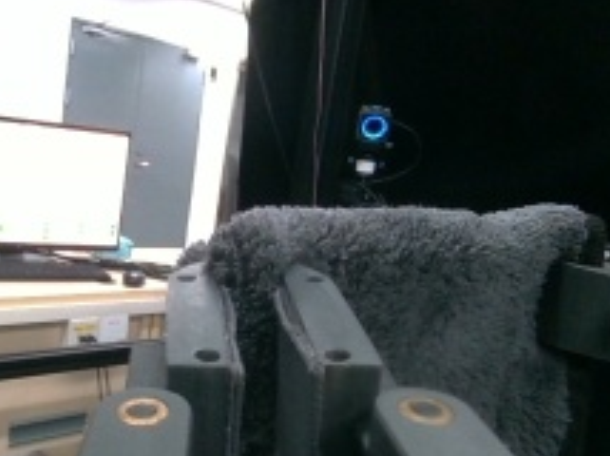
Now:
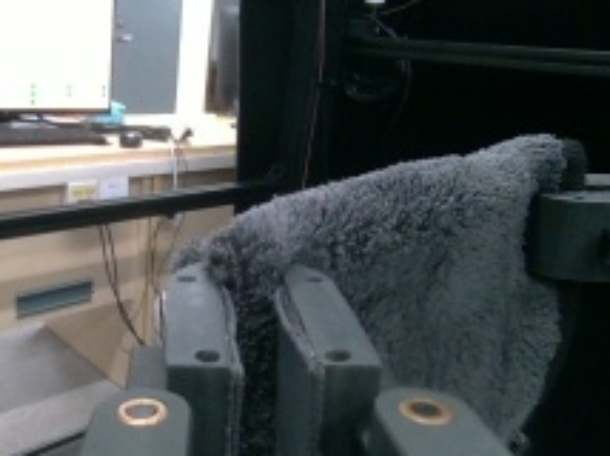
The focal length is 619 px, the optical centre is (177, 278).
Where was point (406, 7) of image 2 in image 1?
[393, 178]
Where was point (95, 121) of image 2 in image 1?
[103, 256]
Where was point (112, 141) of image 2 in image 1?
[116, 278]
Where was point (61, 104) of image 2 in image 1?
[71, 240]
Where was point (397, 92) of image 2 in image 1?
hidden
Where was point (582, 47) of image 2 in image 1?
hidden
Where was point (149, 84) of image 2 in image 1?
[162, 208]
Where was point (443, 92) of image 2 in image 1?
hidden
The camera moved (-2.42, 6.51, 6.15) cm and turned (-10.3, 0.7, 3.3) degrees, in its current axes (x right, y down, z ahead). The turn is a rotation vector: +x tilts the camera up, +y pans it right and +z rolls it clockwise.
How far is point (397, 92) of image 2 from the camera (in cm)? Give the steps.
In image 1: hidden, so can't triangulate
Estimated depth ≈ 135.1 cm
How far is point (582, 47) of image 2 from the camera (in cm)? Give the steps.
In image 1: hidden, so can't triangulate
Estimated depth ≈ 106.6 cm
